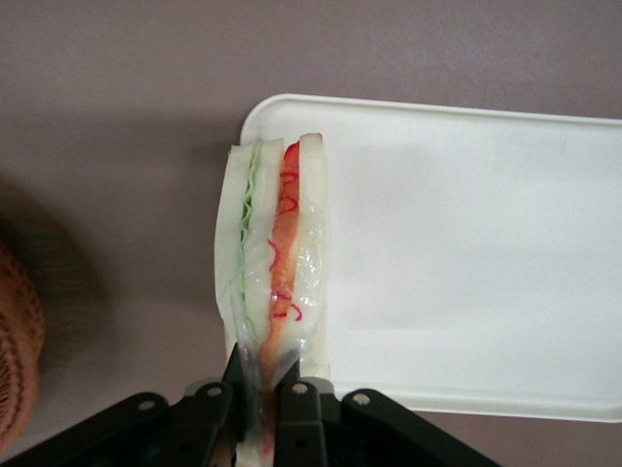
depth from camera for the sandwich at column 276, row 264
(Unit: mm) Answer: 147
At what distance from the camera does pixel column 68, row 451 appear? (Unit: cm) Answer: 8.9
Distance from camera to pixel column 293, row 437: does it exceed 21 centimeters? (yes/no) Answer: No
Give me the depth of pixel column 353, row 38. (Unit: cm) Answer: 25.2
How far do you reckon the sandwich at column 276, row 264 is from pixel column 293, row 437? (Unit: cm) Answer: 7.0
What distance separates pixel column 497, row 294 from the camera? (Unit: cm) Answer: 31.8
